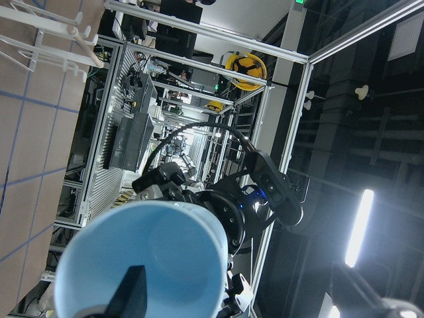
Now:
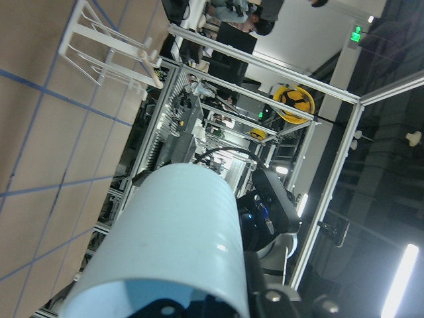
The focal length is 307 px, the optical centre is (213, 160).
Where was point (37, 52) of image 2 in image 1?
out of view
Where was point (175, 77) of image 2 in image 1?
[120, 56]
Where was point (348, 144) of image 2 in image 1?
[302, 105]
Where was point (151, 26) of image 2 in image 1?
[82, 1]
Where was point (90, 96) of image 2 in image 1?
[23, 84]
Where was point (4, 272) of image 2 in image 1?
out of view
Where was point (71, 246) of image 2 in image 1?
[34, 247]
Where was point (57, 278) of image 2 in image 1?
[24, 282]
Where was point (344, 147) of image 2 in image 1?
[297, 108]
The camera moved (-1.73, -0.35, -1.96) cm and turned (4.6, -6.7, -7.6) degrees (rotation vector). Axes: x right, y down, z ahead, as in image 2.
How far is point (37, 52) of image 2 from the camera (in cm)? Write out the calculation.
In image 1: out of view, so can't triangulate
Estimated depth ≈ 59.4 cm
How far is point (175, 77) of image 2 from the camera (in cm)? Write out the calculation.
In image 1: (120, 56)
Lens distortion: small
With the camera's turn undone = (120, 56) rotated by (-4.6, 6.7, 7.6) degrees = (172, 77)
Disparity in x = 172 - 175 = -3 px, too small to triangulate
Estimated depth ≈ 196.3 cm
